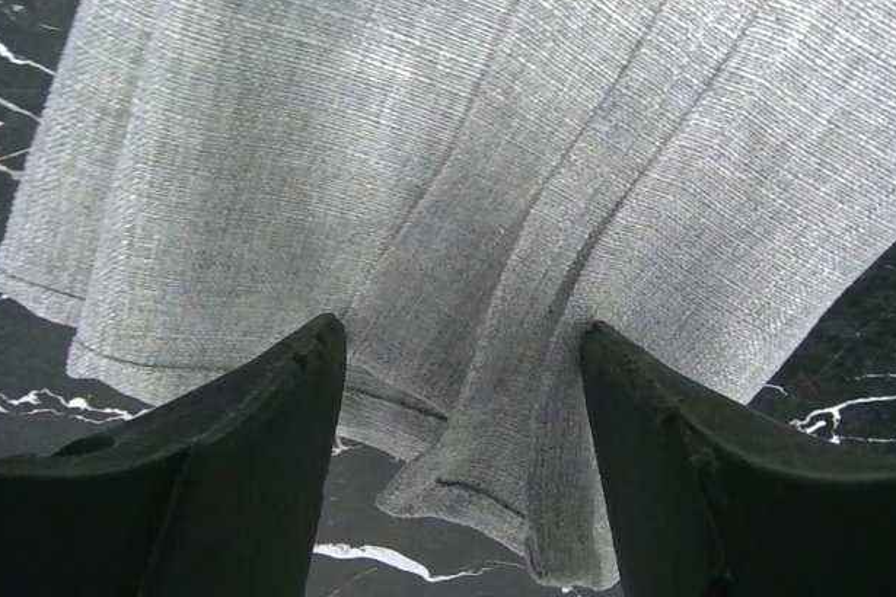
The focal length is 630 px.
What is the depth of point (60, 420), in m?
0.17
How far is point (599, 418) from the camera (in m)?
0.13
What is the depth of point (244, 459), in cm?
8.1
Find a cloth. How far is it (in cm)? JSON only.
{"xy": [471, 123], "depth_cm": 13.2}
